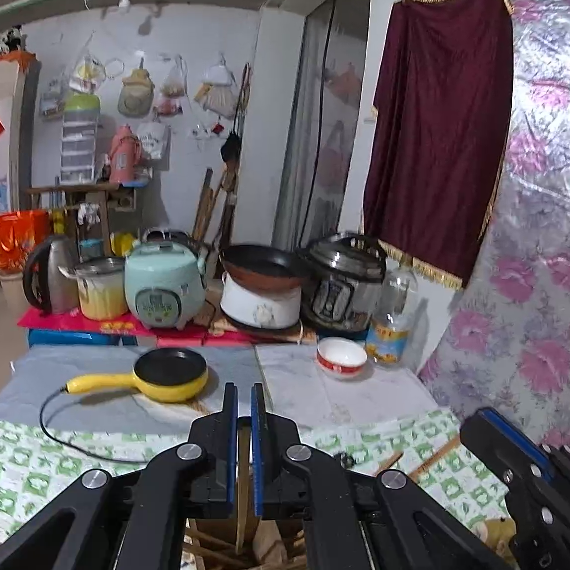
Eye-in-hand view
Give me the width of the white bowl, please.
12.1 centimetres
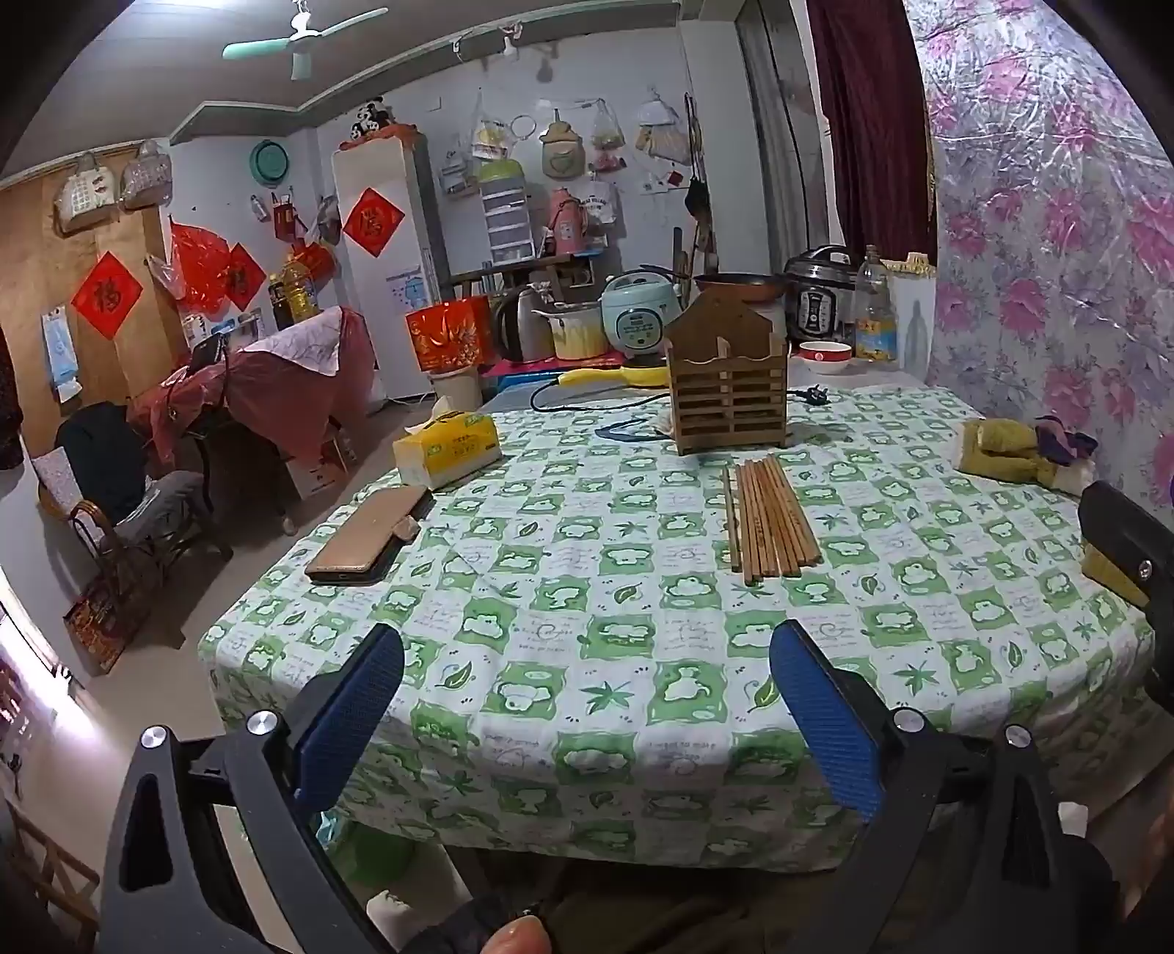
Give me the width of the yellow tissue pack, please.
8.6 centimetres
